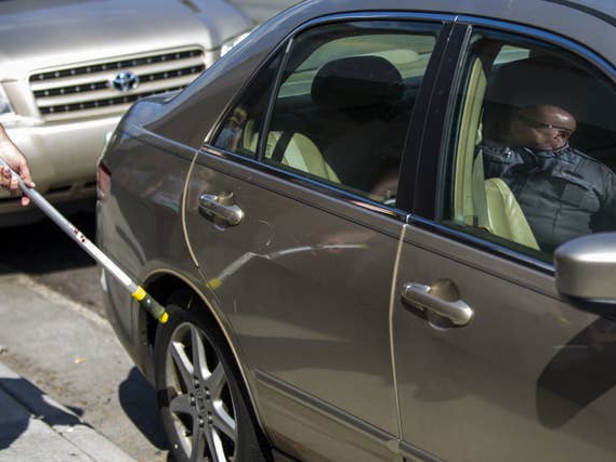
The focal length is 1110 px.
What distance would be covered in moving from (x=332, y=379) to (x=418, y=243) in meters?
0.49

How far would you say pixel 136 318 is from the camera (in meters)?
4.08

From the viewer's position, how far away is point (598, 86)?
252 cm

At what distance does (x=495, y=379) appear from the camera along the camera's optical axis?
97.7 inches

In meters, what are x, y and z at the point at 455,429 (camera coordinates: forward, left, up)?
(2.59, -0.34, -0.46)

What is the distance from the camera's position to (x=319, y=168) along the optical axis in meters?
3.28

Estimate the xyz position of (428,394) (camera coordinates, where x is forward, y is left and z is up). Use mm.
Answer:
(2659, -287, -391)

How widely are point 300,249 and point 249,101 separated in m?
0.67

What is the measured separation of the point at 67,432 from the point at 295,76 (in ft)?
6.03

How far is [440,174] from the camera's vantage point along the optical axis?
2767 millimetres

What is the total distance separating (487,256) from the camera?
2.56 metres

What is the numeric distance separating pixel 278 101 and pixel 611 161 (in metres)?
1.21

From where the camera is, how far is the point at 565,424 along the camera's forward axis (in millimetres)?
2337

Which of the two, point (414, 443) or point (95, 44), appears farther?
point (95, 44)

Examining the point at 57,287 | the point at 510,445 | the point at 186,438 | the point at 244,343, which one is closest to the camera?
the point at 510,445

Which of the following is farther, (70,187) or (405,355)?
(70,187)

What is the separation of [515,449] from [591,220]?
21.6 inches

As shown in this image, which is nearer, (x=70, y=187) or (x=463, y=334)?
(x=463, y=334)

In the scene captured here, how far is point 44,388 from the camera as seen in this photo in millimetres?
4999

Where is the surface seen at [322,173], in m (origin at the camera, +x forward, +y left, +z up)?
(3.26, -0.04, 0.17)

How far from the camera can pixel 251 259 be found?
10.8 ft

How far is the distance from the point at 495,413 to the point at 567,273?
0.52m

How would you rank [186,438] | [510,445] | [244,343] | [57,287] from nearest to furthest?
[510,445] → [244,343] → [186,438] → [57,287]
